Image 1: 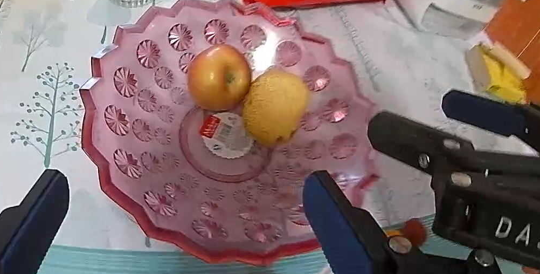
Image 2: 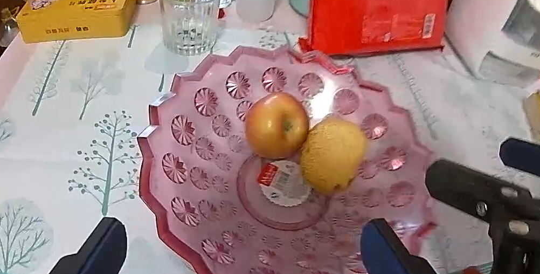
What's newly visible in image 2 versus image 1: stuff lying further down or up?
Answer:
Up.
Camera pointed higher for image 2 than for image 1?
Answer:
Yes.
